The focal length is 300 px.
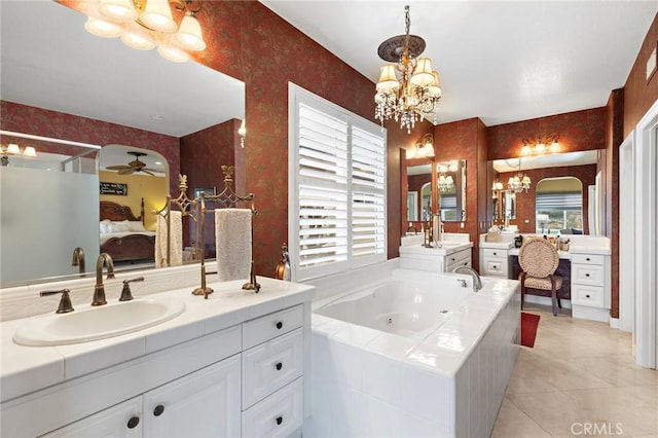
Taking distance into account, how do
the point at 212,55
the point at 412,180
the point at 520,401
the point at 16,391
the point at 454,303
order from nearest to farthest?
the point at 16,391
the point at 212,55
the point at 520,401
the point at 454,303
the point at 412,180

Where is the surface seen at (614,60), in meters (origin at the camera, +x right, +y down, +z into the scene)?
(2.56, -1.42, 2.69)

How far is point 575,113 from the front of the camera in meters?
3.96

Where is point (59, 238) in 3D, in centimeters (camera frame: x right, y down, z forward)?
(-109, 8, 121)

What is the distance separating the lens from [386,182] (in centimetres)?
325

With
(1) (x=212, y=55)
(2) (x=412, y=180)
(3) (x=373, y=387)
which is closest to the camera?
(3) (x=373, y=387)

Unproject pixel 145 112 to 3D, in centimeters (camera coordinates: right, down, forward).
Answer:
(-90, -52, 148)

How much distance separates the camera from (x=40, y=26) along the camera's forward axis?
3.88 feet

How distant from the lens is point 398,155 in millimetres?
3564

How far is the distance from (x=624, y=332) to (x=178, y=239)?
4452 millimetres

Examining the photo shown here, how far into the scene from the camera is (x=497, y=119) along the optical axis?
4.30m

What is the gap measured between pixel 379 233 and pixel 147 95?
235 centimetres

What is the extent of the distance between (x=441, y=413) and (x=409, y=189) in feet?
10.2

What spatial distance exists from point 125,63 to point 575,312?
16.5ft

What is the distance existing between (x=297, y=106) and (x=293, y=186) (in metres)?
0.61

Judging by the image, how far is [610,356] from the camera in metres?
2.71

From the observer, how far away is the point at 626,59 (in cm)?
266

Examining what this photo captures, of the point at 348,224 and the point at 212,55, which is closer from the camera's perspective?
the point at 212,55

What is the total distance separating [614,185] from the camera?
3346 mm

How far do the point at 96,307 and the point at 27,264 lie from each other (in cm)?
29

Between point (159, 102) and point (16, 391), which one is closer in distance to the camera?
point (16, 391)

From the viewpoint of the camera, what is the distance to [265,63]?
203cm

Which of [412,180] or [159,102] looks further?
[412,180]
